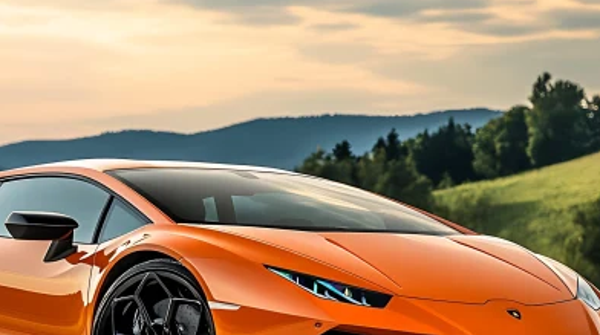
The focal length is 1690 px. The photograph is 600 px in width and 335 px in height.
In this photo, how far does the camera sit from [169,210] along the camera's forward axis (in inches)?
322

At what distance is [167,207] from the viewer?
27.0 feet

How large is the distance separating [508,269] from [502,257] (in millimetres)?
240

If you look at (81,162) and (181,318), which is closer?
(181,318)

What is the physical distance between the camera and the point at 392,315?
7336 mm

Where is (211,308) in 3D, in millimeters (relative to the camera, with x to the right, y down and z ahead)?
(-390, 625, 7471)

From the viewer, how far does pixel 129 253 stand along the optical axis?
25.9 feet

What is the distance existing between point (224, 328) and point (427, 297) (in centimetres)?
91

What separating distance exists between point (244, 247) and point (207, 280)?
0.79 ft

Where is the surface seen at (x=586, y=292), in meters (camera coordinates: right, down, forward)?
(1.38, 0.61, 8.24)

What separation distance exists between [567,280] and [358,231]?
1.03 m

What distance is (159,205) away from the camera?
8229 mm

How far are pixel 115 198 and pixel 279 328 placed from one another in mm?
1477

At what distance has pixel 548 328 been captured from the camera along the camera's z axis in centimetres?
765

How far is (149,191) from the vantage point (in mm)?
8422

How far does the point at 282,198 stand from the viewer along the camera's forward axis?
8.67 m

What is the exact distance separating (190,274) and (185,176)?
4.37ft

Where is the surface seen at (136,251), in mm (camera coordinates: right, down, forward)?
(-762, 394, 7864)

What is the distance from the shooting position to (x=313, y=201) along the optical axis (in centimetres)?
874

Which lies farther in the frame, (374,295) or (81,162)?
(81,162)

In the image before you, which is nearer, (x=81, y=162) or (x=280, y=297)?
(x=280, y=297)
